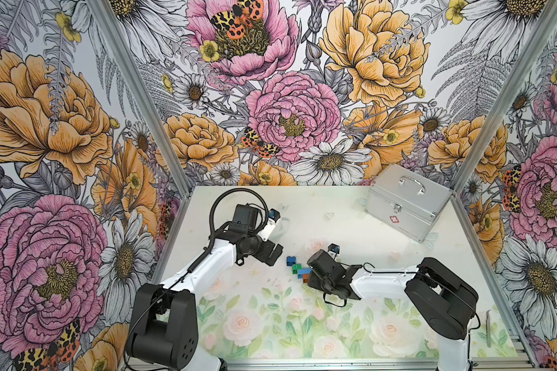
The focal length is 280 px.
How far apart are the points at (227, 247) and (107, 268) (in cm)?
43.3
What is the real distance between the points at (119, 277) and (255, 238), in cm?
43.6
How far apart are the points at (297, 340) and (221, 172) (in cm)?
74.4
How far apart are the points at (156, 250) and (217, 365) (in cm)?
57.4
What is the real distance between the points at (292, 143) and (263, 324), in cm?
65.6
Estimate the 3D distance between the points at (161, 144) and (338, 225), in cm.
73.8
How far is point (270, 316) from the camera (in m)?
0.887
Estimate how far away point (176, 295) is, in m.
0.470
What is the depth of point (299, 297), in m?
0.924
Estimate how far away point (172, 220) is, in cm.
118.1
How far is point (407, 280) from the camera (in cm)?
54.3
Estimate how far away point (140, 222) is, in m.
0.946
